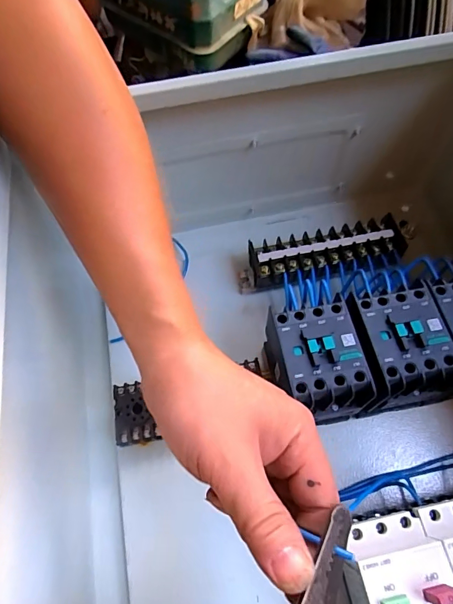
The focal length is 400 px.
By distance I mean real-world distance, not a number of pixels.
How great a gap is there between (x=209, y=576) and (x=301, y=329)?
7.97 inches

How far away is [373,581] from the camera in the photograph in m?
0.240

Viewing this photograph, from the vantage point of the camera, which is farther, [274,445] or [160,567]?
[160,567]

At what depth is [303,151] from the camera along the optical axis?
0.382 meters

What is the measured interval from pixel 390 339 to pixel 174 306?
0.163 meters

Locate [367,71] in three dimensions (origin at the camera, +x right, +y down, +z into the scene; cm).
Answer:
(10.4, -17.0, 29.3)

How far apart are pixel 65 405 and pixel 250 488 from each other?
0.822ft

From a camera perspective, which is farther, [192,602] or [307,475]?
[192,602]

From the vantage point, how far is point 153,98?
0.284 m

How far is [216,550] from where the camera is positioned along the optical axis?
311mm

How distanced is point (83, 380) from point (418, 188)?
1.391ft

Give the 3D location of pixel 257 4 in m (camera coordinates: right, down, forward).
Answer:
(0.051, -0.491, 0.657)

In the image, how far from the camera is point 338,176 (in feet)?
1.397

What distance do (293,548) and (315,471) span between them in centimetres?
3.7

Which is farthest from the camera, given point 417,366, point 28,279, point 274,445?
point 28,279

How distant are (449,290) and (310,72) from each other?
0.619 ft

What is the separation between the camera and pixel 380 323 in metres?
0.288

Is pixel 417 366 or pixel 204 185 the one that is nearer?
pixel 417 366

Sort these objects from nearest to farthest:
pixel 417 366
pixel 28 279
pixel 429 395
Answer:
pixel 417 366
pixel 429 395
pixel 28 279

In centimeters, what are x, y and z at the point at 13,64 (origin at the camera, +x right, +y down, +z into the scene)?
(-10.6, -11.7, 19.7)

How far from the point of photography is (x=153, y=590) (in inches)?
11.94

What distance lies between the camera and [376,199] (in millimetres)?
484

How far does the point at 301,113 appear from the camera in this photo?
336 mm
